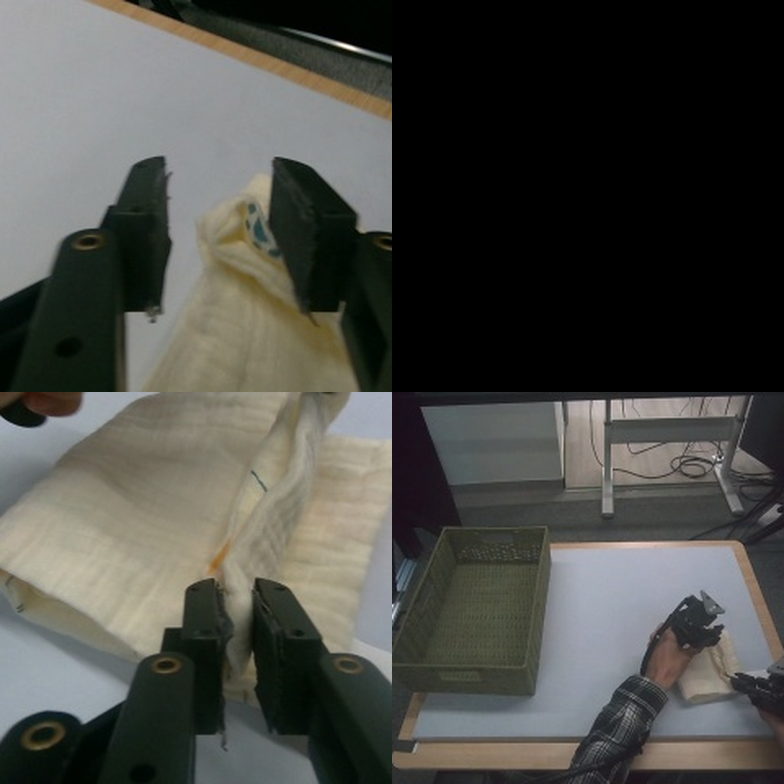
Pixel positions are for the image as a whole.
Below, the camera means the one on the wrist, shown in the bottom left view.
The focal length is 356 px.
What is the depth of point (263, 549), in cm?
12.0
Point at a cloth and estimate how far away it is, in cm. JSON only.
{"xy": [145, 515], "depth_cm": 16.6}
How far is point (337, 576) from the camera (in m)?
0.133
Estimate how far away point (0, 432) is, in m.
0.242
